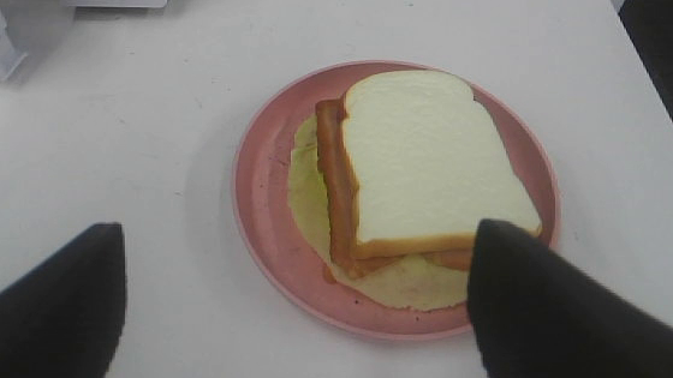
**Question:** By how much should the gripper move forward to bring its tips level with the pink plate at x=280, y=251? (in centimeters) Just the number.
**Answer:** 21.7

